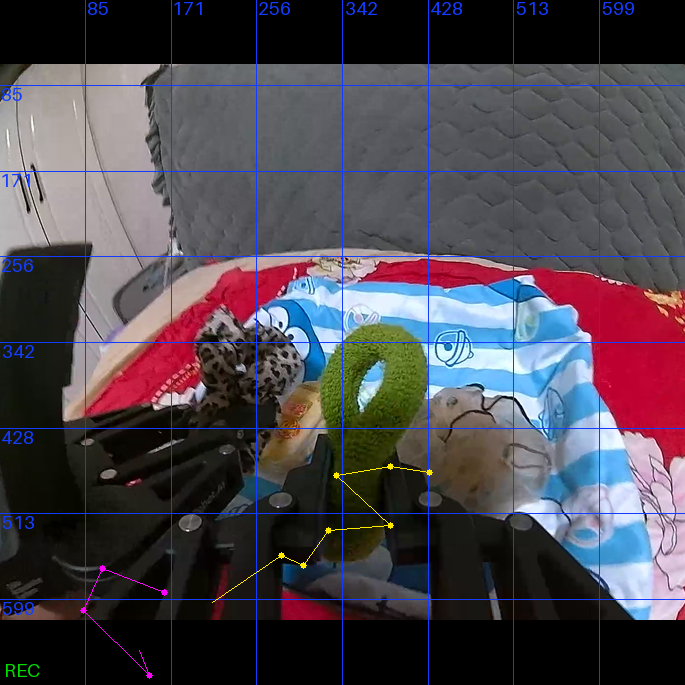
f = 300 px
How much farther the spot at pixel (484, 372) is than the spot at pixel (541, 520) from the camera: 10.3 cm.
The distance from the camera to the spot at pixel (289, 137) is 43.1 cm.
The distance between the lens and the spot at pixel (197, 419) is 14.0 cm.
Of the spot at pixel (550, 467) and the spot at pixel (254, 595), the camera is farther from the spot at pixel (550, 467).
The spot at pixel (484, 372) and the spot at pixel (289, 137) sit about 49.0 cm from each other.
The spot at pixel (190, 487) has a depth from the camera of 8.2 cm.
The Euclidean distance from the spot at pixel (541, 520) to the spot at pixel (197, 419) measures 20.8 cm.
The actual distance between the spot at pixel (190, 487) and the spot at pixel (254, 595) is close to 5.3 cm.
